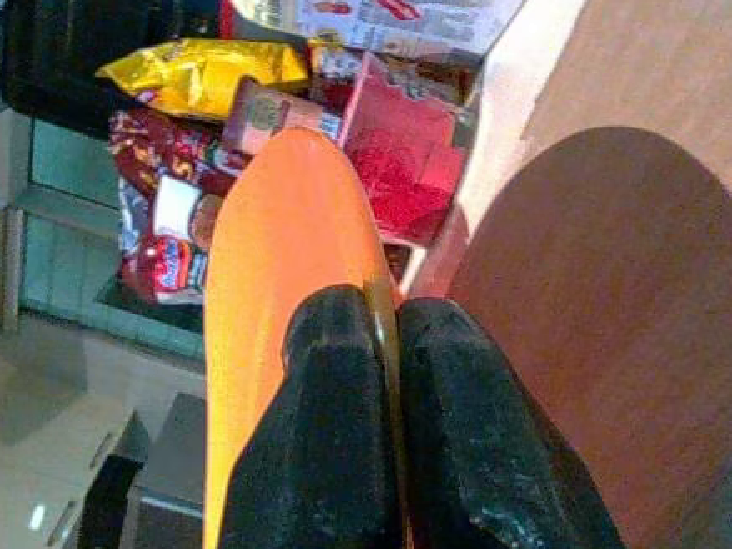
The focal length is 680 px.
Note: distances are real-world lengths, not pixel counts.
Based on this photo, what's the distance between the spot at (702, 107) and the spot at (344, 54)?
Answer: 35.3 cm
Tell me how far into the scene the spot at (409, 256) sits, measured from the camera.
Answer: 46.5 cm
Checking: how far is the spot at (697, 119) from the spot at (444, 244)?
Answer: 26.1 cm
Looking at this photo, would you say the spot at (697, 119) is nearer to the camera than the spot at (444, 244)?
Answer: yes
